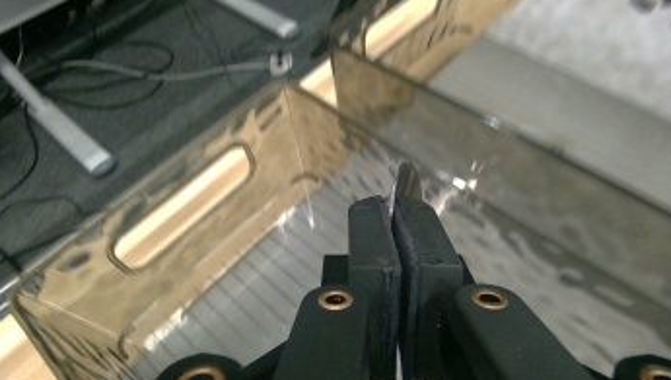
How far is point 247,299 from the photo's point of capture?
233 millimetres

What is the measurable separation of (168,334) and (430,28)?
0.272m

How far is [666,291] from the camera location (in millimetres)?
180

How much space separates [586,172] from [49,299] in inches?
9.26

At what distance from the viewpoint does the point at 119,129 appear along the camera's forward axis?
4.204ft

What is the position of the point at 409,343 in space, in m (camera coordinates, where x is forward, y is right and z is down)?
(0.081, 0.015, 0.030)

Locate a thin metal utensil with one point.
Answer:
[407, 178]

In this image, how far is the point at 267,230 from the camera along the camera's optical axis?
257 millimetres

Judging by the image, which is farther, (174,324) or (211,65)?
(211,65)

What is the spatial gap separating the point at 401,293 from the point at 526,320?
25mm

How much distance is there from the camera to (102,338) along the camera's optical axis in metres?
0.213

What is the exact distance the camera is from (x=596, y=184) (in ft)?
0.563

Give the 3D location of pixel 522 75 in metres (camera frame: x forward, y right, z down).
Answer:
(0.315, 0.140, -0.086)

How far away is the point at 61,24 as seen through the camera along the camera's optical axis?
157.2 centimetres

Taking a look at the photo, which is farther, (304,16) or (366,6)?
(304,16)

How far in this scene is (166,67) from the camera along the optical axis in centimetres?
142.4

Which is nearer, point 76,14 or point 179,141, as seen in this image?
point 179,141
